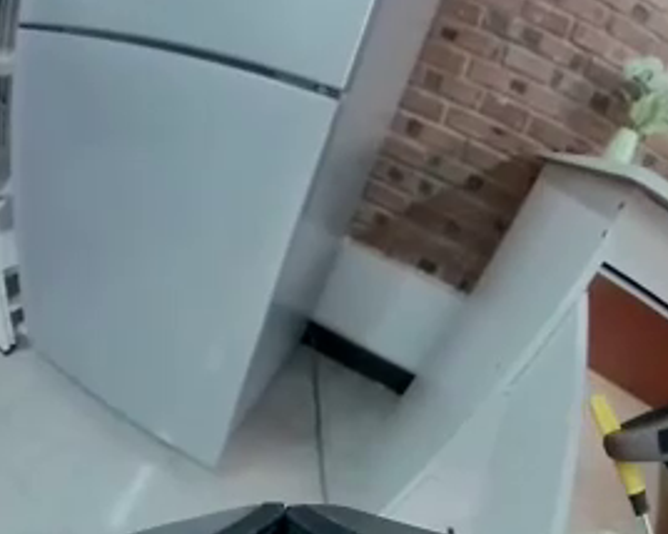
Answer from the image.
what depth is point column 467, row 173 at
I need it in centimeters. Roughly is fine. 90 centimeters, roughly.
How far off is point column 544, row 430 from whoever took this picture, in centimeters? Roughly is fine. It's 32 centimeters away.
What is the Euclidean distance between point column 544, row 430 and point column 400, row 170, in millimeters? My estimate is 735 millimeters.
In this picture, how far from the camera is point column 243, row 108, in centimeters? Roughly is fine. The camera is 37 centimeters from point column 243, row 108.
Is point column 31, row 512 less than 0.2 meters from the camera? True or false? false
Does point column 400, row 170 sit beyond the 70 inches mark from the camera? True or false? false
